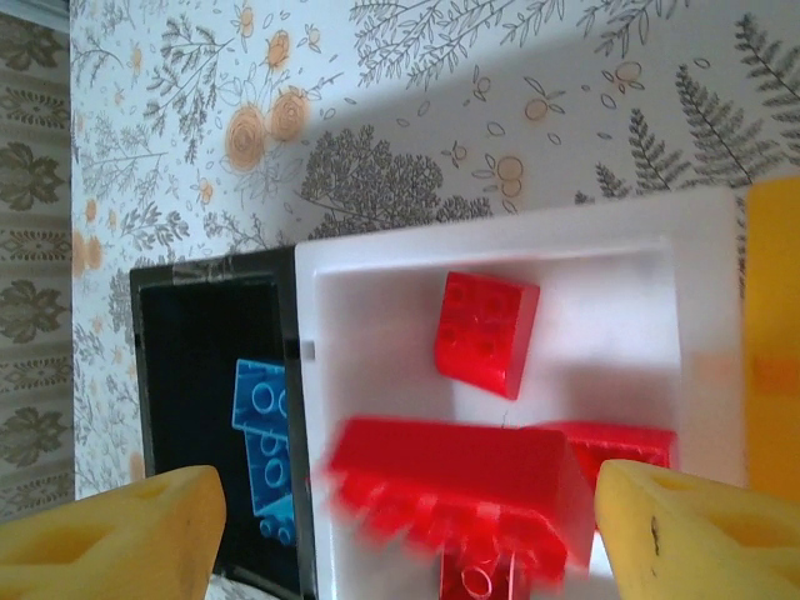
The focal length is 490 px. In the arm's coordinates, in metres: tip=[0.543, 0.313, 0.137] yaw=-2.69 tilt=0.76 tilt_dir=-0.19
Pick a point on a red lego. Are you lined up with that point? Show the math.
Red lego: at (450, 494)
Spot straight below the gripper: (468, 454)
Offset right in the image ≈ -0.001 m
Offset up in the image ≈ -0.007 m
Image right, in the arm's axes = (cos(yaw), sin(yaw)) = (cos(-2.69), sin(-2.69)) = (-0.900, -0.436)
Image up, in the arm's axes = (-sin(yaw), cos(yaw)) = (0.436, -0.900)
Move = offset right × image right + offset up × image up = -0.001 × (-0.900, -0.436) + (-0.007) × (0.436, -0.900) = (-0.002, 0.007) m
New position = tip + move = (0.543, 0.313) + (-0.002, 0.007) = (0.541, 0.320) m
Distance to move = √((-0.002)² + 0.007²) = 0.007 m
Lined up (within 0.02 m)? 0.007 < 0.02, so yes
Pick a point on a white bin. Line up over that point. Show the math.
White bin: at (500, 231)
Spot straight below the gripper: (468, 454)
Offset right in the image ≈ 0.003 m
Offset up in the image ≈ 0.051 m
Image right, in the arm's axes = (cos(yaw), sin(yaw)) = (cos(-2.69), sin(-2.69)) = (-0.900, -0.436)
Image up, in the arm's axes = (-sin(yaw), cos(yaw)) = (0.436, -0.900)
Move = offset right × image right + offset up × image up = 0.003 × (-0.900, -0.436) + 0.051 × (0.436, -0.900) = (0.020, -0.047) m
New position = tip + move = (0.543, 0.313) + (0.020, -0.047) = (0.563, 0.266) m
Distance to move = √(0.020² + (-0.047)²) = 0.051 m
Lined up already (within 0.02 m)? 0.051 ≥ 0.02, so no
